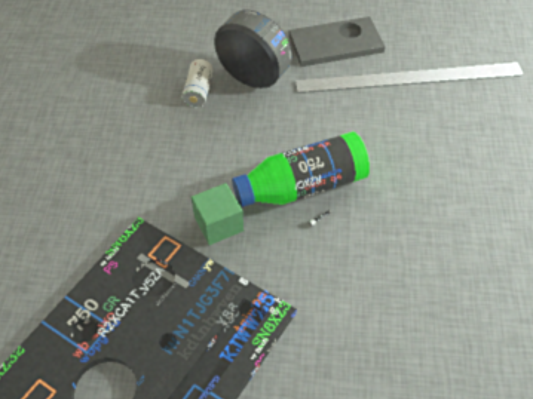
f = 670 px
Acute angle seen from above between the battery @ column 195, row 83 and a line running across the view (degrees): 83
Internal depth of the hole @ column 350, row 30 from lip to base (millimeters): 9
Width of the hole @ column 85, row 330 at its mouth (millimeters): 24
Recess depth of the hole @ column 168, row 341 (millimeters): 7
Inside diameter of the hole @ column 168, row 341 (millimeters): 16
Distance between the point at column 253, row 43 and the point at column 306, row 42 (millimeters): 112
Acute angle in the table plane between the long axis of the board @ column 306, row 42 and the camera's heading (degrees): 78
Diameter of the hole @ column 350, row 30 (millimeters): 28
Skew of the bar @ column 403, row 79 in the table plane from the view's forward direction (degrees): 85
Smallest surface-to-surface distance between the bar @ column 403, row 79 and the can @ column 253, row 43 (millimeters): 18
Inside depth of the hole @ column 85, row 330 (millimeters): 7
